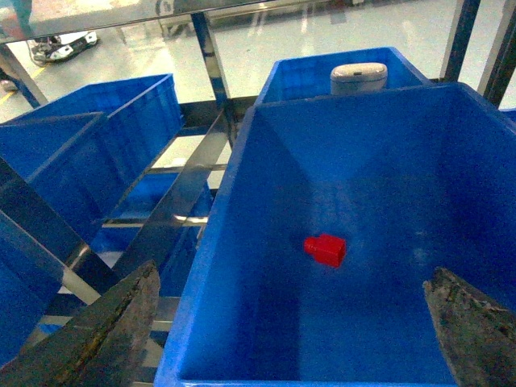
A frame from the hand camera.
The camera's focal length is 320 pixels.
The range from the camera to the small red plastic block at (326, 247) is 462 mm.
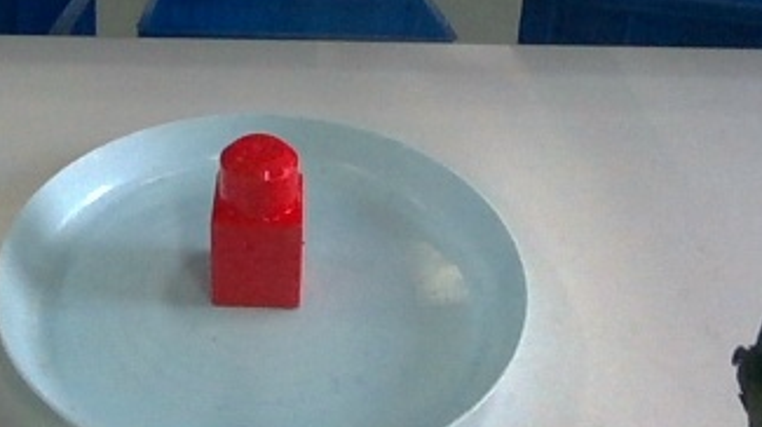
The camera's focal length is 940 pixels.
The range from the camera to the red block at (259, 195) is 314 mm.
